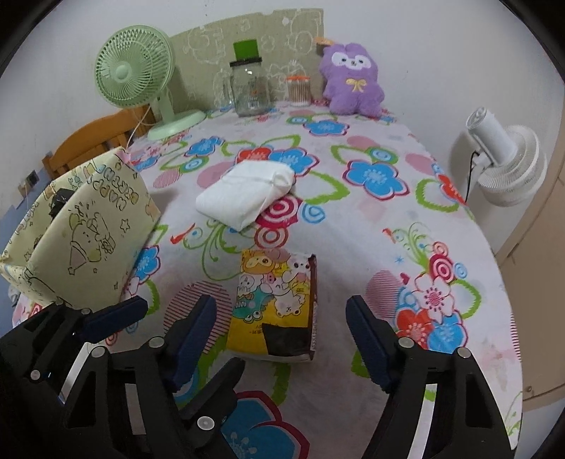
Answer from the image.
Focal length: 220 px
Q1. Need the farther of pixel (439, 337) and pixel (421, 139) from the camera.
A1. pixel (421, 139)

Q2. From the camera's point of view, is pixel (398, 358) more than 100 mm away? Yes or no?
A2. no

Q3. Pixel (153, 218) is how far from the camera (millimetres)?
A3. 212

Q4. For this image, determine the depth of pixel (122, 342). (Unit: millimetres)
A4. 132

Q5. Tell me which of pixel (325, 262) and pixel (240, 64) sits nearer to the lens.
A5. pixel (325, 262)

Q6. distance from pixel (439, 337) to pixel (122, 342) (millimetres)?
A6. 247

